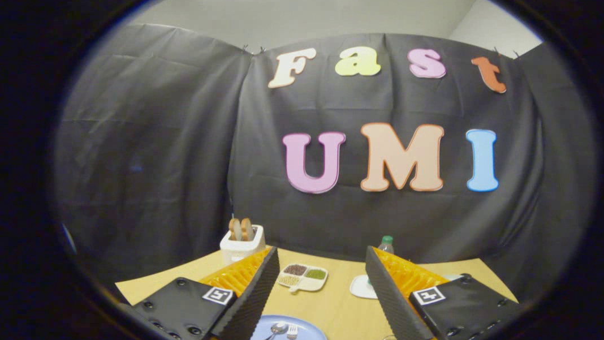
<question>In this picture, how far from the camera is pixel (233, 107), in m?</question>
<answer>roughly 1.02 m</answer>
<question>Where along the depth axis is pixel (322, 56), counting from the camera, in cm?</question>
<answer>roughly 81 cm</answer>
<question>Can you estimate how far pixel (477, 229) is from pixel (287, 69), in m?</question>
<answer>roughly 1.32 m</answer>
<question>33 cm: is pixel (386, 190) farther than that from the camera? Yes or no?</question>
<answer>yes</answer>
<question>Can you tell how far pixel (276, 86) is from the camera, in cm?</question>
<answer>roughly 93 cm</answer>
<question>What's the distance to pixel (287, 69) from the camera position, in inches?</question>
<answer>roughly 36 in</answer>
